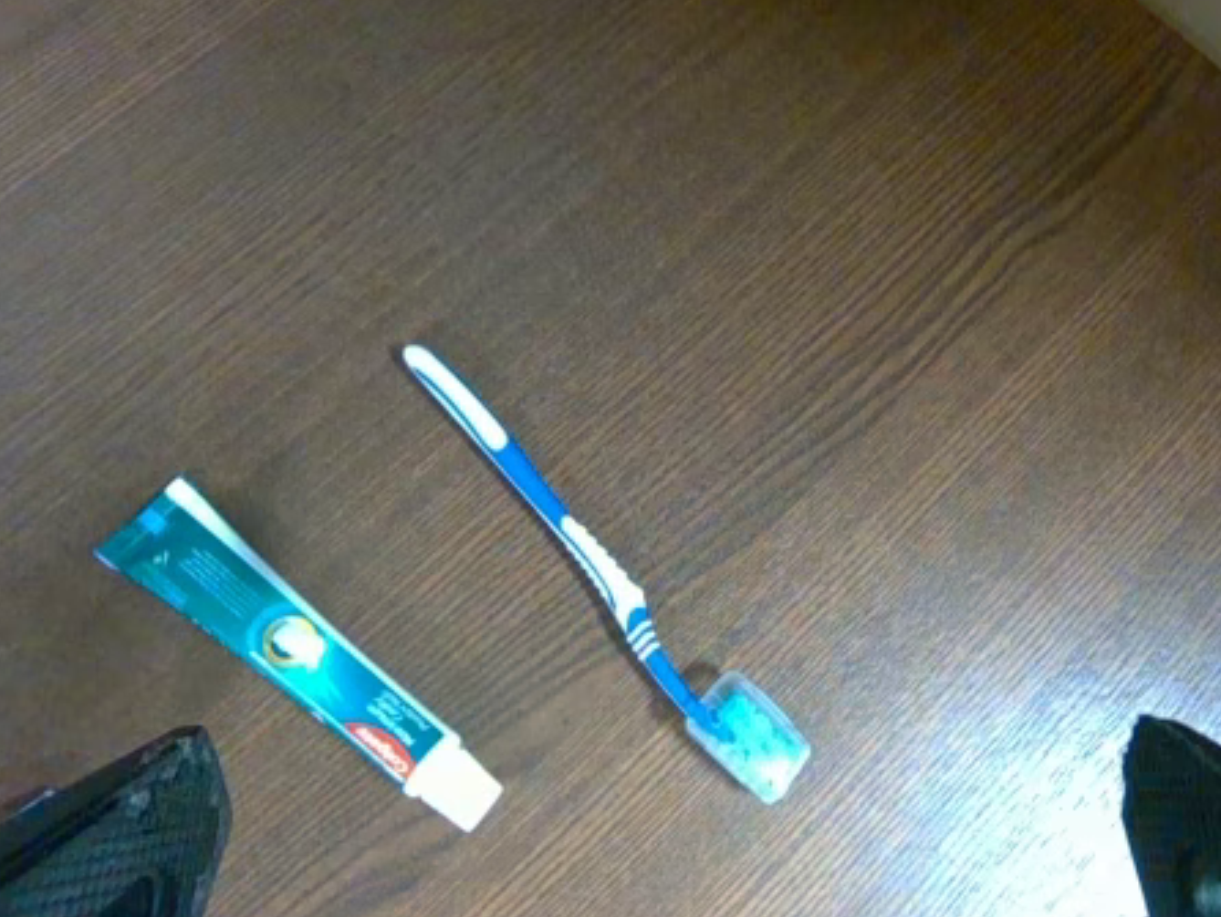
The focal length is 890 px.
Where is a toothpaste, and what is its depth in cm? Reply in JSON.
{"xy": [179, 551], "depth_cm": 27.8}
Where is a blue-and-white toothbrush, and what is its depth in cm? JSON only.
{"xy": [740, 726], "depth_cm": 27.3}
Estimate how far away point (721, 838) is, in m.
0.276
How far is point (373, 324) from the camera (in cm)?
31.3
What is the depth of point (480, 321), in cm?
31.6
